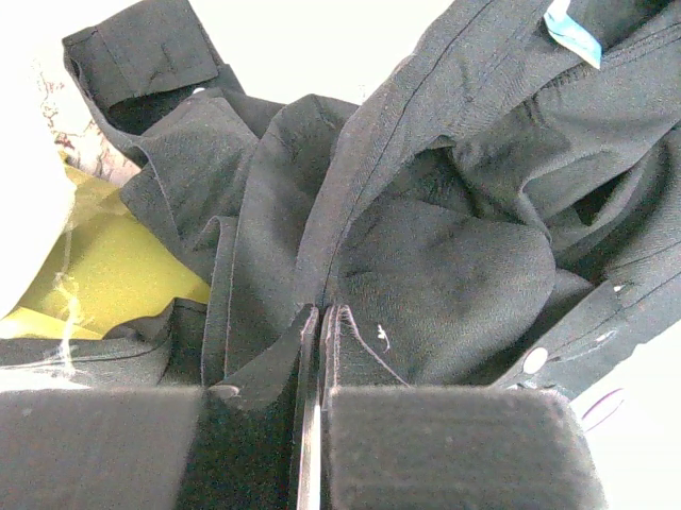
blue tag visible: yes
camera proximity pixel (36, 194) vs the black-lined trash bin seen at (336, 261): black-lined trash bin not found
